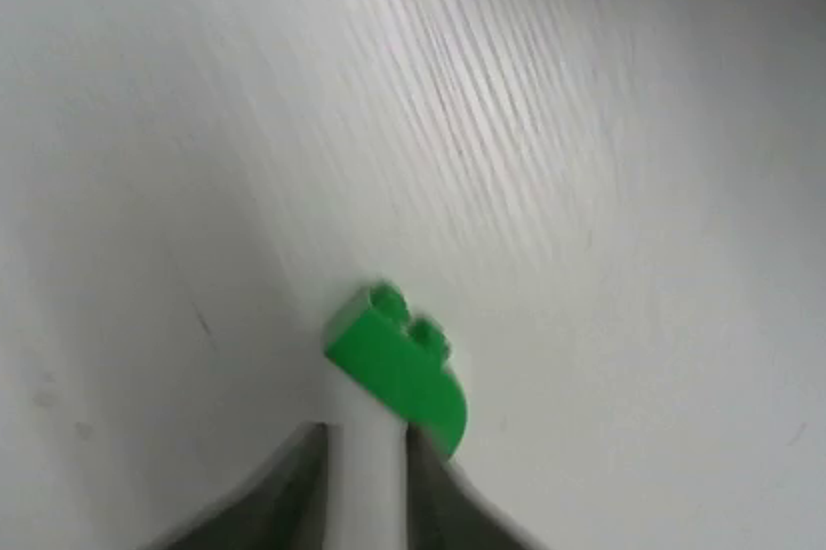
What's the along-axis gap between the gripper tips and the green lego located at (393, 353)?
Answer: About 4.8 centimetres
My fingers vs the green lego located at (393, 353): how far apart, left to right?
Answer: 0.4 centimetres to the right
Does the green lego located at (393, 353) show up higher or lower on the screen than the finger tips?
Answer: Higher
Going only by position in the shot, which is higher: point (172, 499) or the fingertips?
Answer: The fingertips
